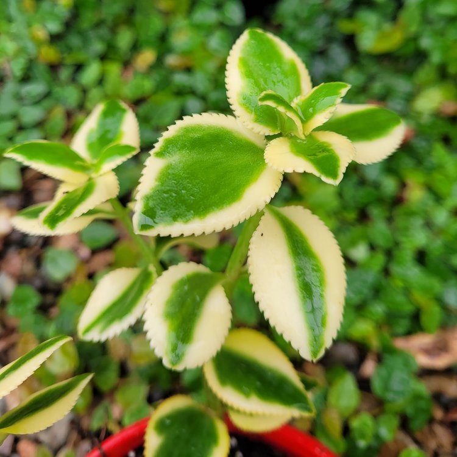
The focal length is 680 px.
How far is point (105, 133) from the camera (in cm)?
25.4
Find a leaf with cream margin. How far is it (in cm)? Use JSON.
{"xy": [298, 278], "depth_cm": 20.9}
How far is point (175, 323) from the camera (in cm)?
21.8
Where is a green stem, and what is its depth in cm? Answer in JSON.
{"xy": [240, 253], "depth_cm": 23.4}
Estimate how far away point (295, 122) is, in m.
0.205
